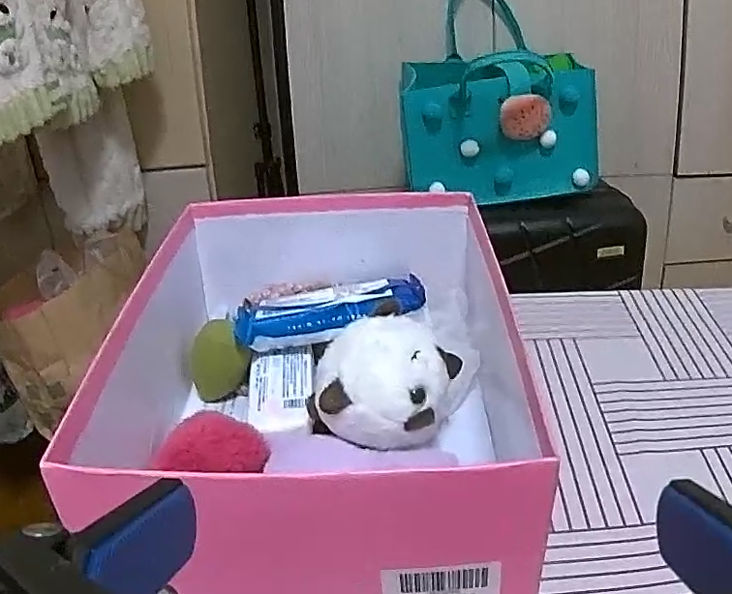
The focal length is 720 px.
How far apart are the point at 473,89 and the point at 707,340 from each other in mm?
599

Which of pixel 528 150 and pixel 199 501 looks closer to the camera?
pixel 199 501

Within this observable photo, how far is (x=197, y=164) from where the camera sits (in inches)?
52.92

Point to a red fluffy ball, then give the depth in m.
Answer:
[214, 447], 0.385 m

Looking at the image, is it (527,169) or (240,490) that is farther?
(527,169)

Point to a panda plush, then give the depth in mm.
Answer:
[388,394], 362 mm

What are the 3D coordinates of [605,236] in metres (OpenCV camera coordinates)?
(0.369, -0.095, 1.075)

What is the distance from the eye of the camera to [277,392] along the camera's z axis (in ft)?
1.462

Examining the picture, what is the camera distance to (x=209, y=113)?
1.317m

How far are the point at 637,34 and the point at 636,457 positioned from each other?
0.972 m

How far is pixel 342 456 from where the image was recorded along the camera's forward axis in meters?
0.372

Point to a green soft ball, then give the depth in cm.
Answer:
(219, 355), 46.2 cm

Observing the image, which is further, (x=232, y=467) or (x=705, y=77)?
(x=705, y=77)

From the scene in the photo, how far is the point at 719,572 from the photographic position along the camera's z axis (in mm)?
101

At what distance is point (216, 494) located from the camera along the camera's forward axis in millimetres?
260

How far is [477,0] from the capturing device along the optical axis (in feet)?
3.647

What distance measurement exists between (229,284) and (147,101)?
88.3 cm

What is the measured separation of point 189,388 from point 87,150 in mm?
877

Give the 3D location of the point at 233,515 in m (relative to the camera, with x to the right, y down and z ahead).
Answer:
(-0.051, 0.083, 0.265)

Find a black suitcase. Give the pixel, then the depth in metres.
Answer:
(572, 239), 1.071 metres

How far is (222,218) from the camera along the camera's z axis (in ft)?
1.686

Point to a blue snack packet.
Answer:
(330,307)

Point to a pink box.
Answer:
(306,524)
